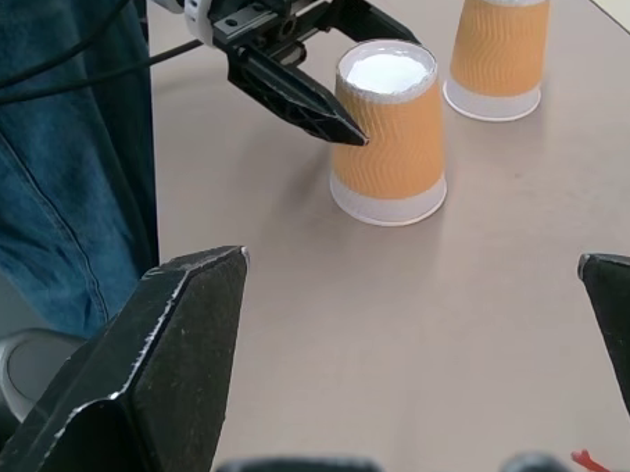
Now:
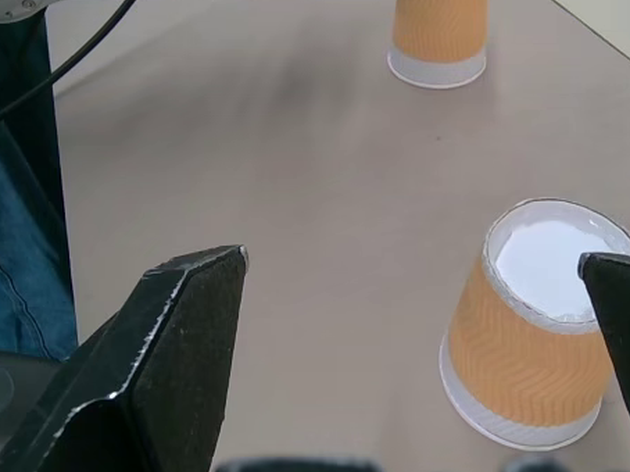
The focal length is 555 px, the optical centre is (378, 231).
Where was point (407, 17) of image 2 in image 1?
[467, 52]
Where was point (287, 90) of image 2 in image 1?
hidden
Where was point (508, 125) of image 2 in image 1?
[555, 160]
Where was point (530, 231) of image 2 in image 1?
hidden
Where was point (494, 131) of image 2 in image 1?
[541, 165]
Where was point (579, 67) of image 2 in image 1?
out of view
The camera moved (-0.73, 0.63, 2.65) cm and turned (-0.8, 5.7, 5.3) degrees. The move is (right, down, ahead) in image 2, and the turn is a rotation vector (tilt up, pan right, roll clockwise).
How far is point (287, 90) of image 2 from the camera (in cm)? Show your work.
In image 1: hidden, so can't triangulate
Depth ≈ 38.0 cm
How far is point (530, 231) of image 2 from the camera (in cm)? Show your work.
In image 1: hidden, so can't triangulate
Depth ≈ 19.3 cm
